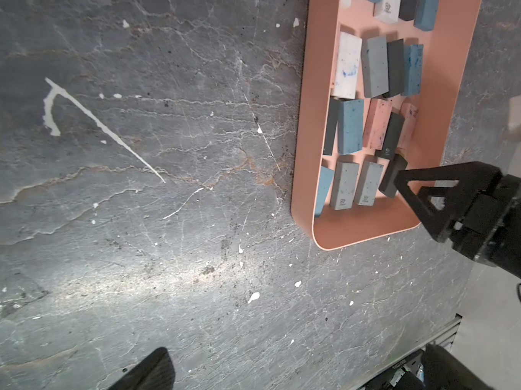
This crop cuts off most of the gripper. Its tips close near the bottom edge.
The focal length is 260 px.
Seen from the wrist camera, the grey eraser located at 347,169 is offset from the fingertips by 46 millimetres to the right.
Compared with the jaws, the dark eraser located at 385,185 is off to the right.
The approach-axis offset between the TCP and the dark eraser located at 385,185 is 211 millimetres.
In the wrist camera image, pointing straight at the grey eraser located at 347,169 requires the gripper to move up.
